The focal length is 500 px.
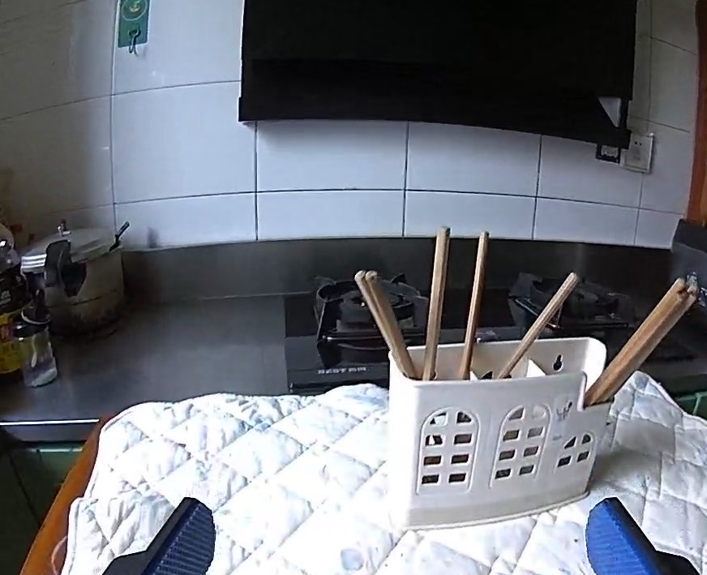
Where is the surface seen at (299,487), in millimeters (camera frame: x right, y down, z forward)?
(-53, 185, 442)

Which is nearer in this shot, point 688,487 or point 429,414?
point 429,414

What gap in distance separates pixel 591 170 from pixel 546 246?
0.240 metres

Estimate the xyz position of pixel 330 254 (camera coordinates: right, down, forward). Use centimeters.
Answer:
(-5.2, -7.5, 111.6)

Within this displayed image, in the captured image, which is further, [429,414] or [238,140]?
[238,140]

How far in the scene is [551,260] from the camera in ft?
3.898

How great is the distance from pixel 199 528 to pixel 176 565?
14mm

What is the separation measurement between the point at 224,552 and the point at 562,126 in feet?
3.559

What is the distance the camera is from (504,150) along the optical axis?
1.123m

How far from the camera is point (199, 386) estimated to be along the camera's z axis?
68.8cm

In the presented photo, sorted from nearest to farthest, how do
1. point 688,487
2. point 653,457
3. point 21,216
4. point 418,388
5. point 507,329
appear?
point 418,388, point 688,487, point 653,457, point 507,329, point 21,216

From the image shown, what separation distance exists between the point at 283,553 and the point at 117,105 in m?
0.997

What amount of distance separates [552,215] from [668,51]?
0.627 m

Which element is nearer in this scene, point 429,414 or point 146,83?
point 429,414

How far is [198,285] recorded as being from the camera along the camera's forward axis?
3.555ft

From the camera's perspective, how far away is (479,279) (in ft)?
1.312

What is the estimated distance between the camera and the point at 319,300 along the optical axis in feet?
2.913

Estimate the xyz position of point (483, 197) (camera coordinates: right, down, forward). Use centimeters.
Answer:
(30.2, -21.9, 114.7)

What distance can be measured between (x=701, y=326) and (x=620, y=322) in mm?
222

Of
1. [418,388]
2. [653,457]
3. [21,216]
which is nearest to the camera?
[418,388]

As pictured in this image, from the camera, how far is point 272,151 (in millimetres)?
1060

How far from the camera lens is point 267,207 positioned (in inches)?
42.99

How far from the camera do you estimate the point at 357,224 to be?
1.131 meters
